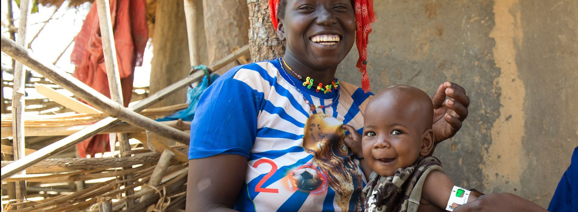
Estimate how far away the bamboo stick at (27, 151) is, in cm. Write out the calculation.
Opposite edges: (0, 146), (35, 151)
Physical size: about 23.0 cm
Size in the image = sqrt((35 - 0)^2 + (151 - 146)^2) = 35 px
Focal length: about 470 px
Distance from the camera = focal length * physical size / size in the image = 470 * 23.0 / 35 = 308.9 cm
